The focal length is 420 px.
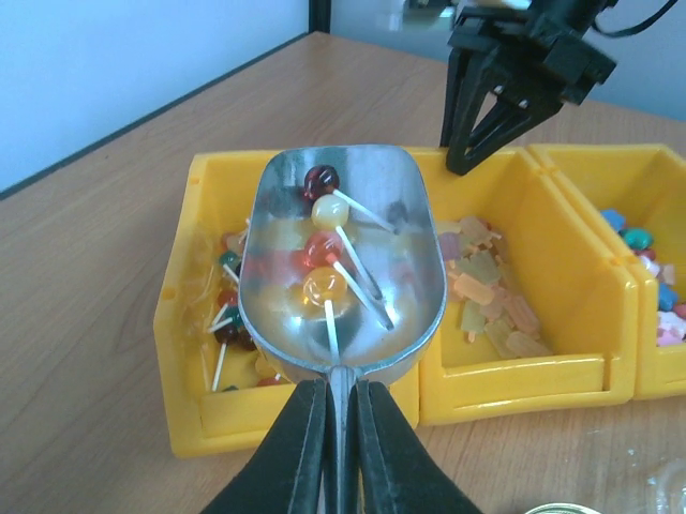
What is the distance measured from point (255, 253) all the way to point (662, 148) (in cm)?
34.9

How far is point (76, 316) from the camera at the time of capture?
27.5cm

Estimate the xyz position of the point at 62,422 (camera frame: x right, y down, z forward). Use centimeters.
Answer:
(-15.1, 8.9, 22.6)

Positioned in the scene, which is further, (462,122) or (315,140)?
(315,140)

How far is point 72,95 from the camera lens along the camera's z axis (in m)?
0.415

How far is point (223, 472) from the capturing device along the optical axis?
0.214m

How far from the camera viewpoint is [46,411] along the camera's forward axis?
23.0 centimetres

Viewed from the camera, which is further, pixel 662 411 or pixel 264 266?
pixel 662 411

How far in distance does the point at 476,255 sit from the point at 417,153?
0.296 feet

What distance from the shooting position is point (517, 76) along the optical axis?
25.3 cm

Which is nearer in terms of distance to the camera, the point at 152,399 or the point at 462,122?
the point at 152,399

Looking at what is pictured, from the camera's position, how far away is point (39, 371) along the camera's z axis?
24.6 cm

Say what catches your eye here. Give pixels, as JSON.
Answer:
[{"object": "metal scoop", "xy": [343, 269]}]

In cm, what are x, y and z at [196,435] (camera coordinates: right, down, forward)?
(-6.5, 8.0, 19.0)

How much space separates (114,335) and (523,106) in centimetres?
30.2

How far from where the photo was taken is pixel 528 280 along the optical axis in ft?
0.973

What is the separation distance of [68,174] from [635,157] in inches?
19.23

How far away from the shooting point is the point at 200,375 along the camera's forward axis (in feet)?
0.708
